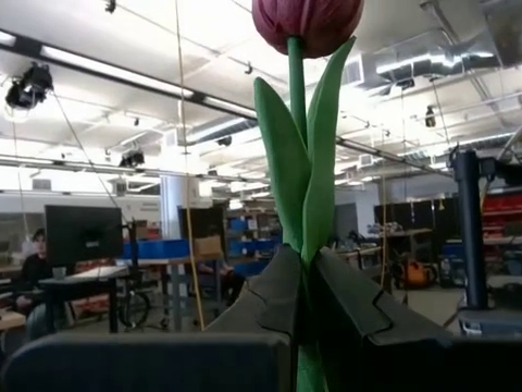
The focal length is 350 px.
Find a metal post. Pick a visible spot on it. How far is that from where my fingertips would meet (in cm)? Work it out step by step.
Where the fingertips would meet: at (306, 261), depth ~ 11.0 cm
Metal post: at (468, 174), depth ~ 89.7 cm
Forward = object depth - fingertip depth = 89.7 - 11.0 = 78.7 cm
Right of the fingertips ~ 48.7 cm
Down from the fingertips ~ -8.2 cm
Straight-line distance = sqrt(forward**2 + right**2 + down**2) = sqrt(78.7**2 + 48.7**2 + (-8.2)**2) = 92.9 cm
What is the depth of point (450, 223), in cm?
558.3
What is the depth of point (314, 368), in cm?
9.2
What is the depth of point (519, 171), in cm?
93.7
